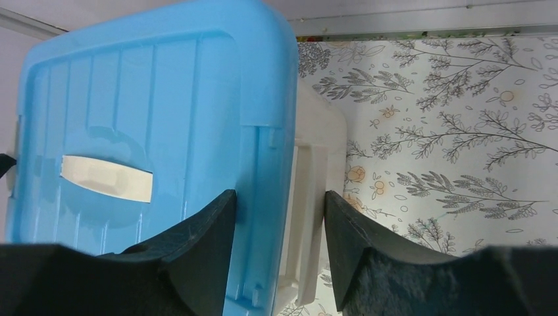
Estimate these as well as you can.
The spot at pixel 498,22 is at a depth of 0.242 meters.
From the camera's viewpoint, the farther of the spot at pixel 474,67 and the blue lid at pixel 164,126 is the spot at pixel 474,67.
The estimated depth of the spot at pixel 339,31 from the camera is 0.325 meters.
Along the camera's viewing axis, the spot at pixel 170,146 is 0.180 meters out.
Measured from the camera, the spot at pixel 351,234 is 0.088 meters away.
